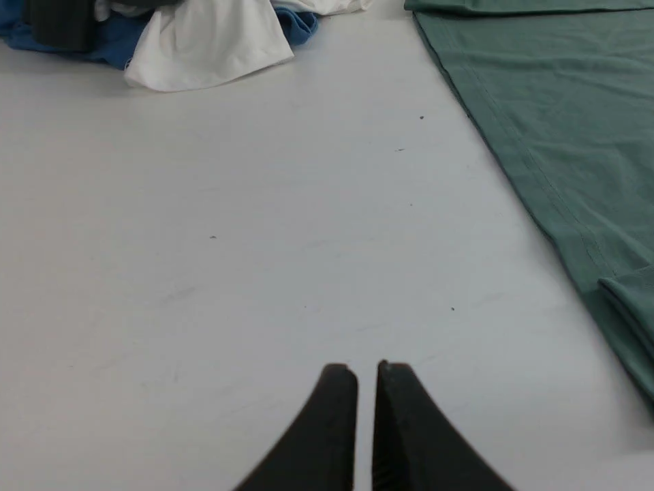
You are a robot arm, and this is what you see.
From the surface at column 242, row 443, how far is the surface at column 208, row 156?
They're about 9 inches apart.

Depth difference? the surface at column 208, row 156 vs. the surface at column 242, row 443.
The surface at column 208, row 156 is 7 inches farther back.

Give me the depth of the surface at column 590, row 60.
The depth is 19 inches.

